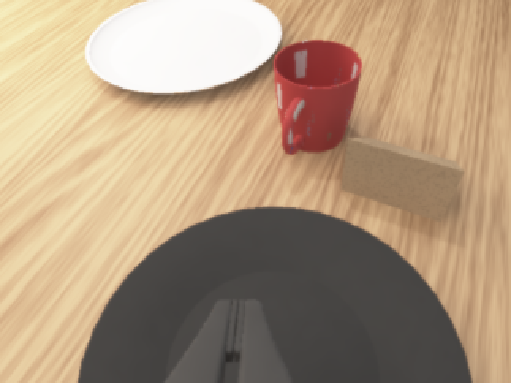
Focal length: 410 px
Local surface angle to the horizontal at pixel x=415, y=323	17°
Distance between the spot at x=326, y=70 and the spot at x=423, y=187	15.9 centimetres
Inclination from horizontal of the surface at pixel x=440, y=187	90°
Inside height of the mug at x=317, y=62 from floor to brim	7.7 centimetres
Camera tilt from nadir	41°
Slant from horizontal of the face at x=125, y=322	17°
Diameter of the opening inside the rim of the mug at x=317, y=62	7.7 centimetres
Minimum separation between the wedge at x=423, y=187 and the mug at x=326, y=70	1.8 centimetres
